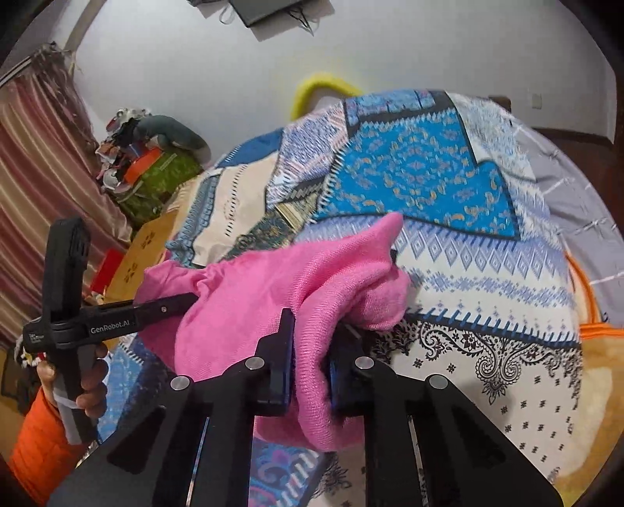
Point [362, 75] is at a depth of 92.0 centimeters.
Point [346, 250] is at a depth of 12.0 centimeters.
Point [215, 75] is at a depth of 100.6 centimeters.
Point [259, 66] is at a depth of 95.8 centimeters.
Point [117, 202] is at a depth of 138.5 centimeters.
